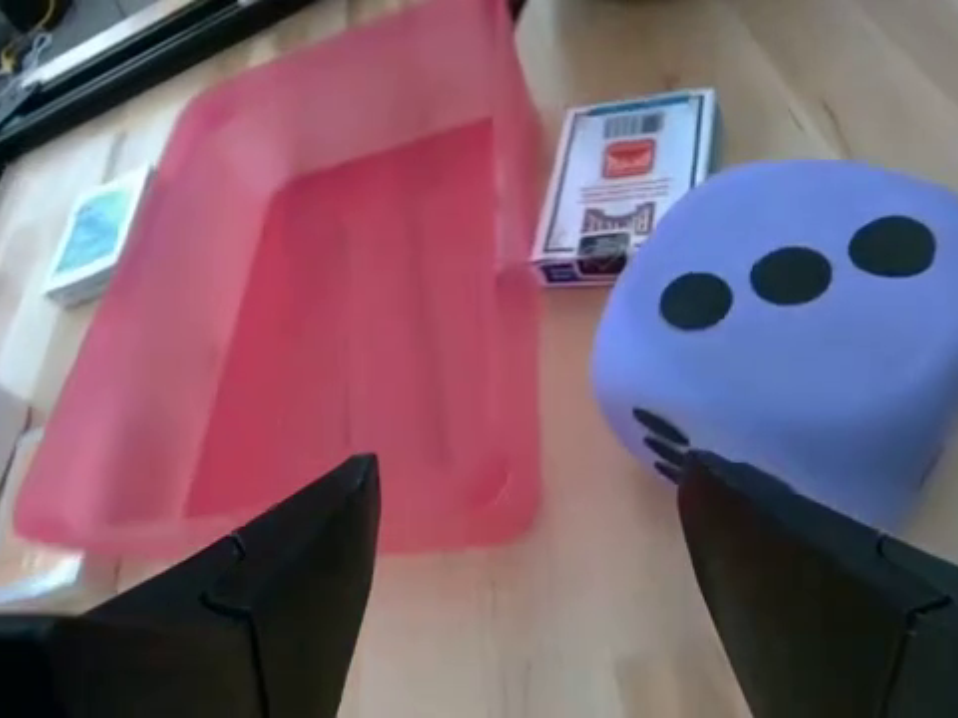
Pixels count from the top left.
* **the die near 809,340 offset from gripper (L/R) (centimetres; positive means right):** 6.1
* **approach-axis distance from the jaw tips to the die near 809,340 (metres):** 0.035
